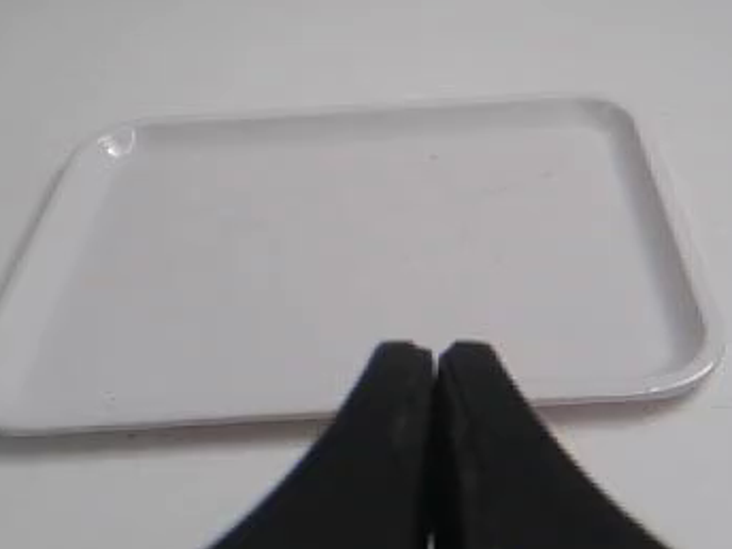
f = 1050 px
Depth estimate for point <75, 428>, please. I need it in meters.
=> I'd say 0.367 m.
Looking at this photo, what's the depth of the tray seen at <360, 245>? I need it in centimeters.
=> Maybe 43.6 cm.
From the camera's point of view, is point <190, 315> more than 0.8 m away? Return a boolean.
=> false
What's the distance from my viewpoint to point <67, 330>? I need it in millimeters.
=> Roughly 410 mm from the viewpoint.
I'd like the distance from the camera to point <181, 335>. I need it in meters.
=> It's roughly 0.402 m from the lens.
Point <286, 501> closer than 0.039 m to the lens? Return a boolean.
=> false
